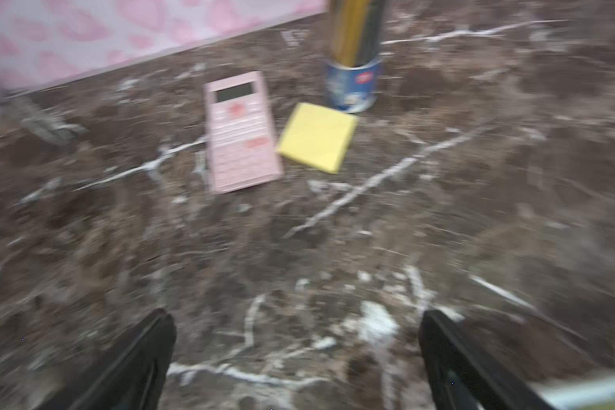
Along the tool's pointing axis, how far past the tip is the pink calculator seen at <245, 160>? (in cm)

I'd say 22.4 centimetres.

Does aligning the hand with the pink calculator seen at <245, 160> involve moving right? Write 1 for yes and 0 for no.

0

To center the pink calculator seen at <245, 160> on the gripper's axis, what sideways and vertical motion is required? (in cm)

It's 5.9 centimetres left and 4.1 centimetres down in the gripper's frame.

